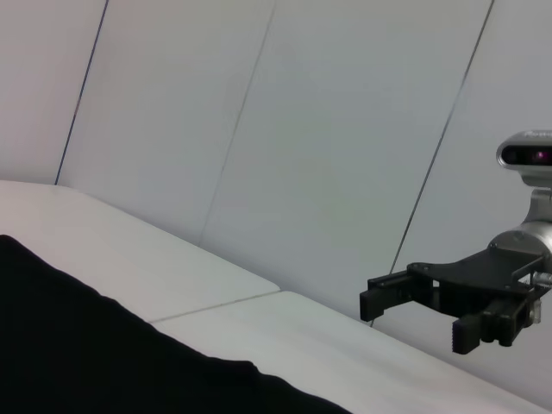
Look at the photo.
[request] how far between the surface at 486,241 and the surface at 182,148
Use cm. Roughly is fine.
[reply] approx. 60 centimetres
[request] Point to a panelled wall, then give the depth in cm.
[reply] 302,129, 98 centimetres
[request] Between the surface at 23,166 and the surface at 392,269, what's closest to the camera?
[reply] the surface at 392,269
